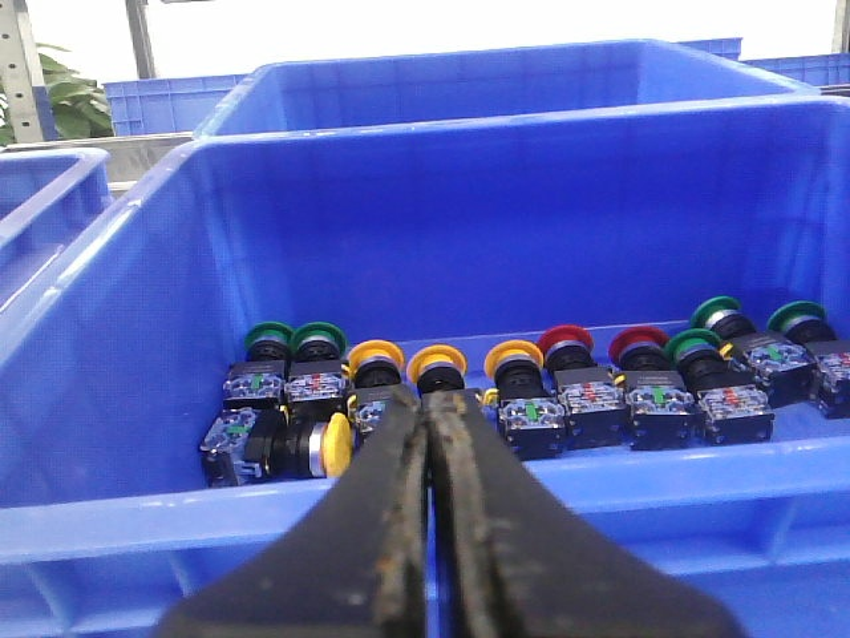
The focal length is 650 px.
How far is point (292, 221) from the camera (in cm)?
42.8
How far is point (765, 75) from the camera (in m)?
0.498
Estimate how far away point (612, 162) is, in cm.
42.3
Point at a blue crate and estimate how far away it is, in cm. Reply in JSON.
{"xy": [335, 93], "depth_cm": 69.1}
